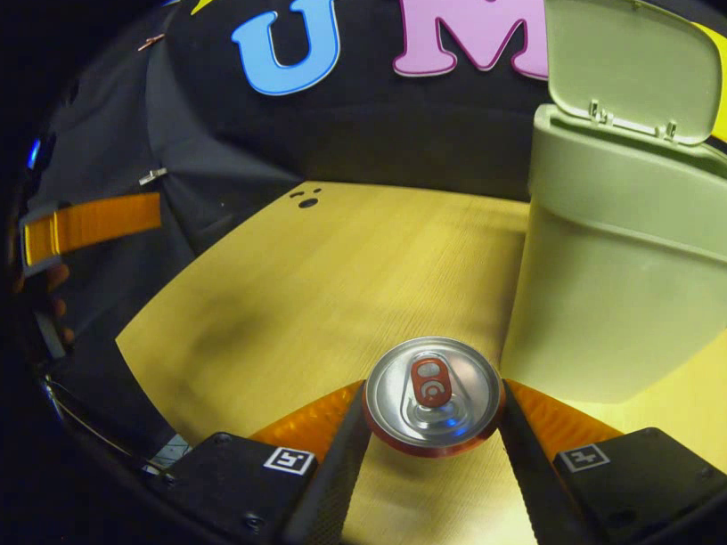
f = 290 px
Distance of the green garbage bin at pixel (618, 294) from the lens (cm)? 11.8
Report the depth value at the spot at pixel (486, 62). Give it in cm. 30.4
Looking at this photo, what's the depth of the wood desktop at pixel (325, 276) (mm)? 495
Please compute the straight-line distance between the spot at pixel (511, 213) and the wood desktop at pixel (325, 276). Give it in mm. 401
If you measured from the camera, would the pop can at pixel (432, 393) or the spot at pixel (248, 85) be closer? pop can at pixel (432, 393)
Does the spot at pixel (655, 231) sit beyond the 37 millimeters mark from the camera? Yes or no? yes
